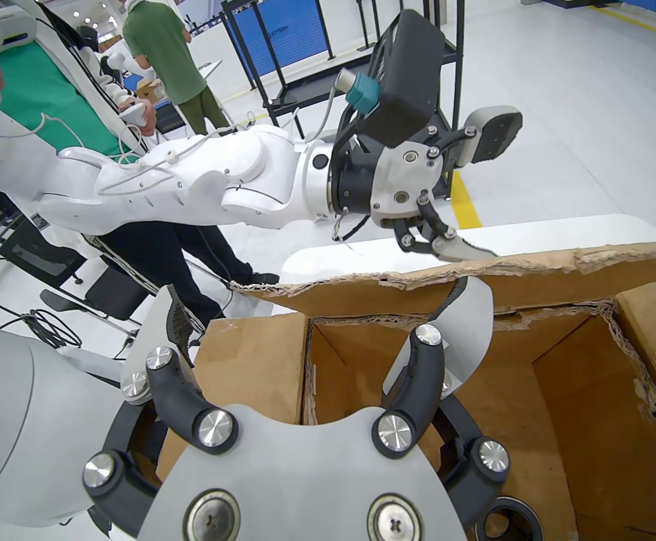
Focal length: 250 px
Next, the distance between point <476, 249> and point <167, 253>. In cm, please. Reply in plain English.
The segment joining point <476, 249> and point <167, 253> has a length of 86.4 centimeters.
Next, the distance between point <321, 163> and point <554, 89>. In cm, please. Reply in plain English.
The segment joining point <321, 163> and point <554, 89> has a length of 255.4 centimeters.
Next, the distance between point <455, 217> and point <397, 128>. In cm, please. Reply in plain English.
The segment joining point <455, 217> and point <397, 128> has a length of 138.8 centimeters.
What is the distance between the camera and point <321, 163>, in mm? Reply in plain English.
Relative to the camera, point <321, 163> sits at a depth of 222 millimeters.
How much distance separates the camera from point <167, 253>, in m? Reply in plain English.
The range from the camera to point <167, 253> is 0.799 meters.
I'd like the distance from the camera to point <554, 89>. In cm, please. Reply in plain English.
From where the picture was taken, point <554, 89> is about 160.7 centimeters away.
